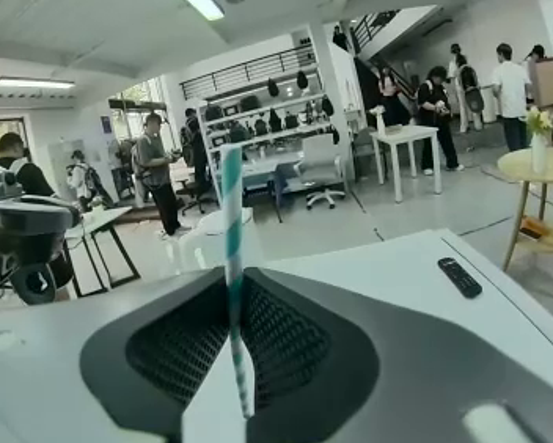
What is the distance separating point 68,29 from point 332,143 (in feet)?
11.723

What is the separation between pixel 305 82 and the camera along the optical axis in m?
2.808

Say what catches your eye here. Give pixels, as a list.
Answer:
- teal-and-white striped straw (231, 245)

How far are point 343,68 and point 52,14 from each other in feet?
18.369

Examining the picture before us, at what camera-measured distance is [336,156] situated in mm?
2942

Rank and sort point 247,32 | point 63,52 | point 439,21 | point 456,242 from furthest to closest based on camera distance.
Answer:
point 439,21 > point 247,32 > point 63,52 > point 456,242

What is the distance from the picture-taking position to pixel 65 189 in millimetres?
3544

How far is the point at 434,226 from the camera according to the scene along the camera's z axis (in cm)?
208.4

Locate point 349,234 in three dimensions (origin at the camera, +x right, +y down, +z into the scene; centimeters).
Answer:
(70.4, 14.3, 233.9)

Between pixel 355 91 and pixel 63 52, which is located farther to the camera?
pixel 355 91

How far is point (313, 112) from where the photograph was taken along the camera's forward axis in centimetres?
343.7

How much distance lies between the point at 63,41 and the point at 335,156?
150.33 inches

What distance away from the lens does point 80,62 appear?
2227 millimetres

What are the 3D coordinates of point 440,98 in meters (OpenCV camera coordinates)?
(2.342, -1.536, 2.702)

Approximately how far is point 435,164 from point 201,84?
467.6cm

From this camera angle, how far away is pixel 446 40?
360.8 centimetres

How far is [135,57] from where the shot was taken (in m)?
2.851

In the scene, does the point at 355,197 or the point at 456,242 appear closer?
the point at 456,242
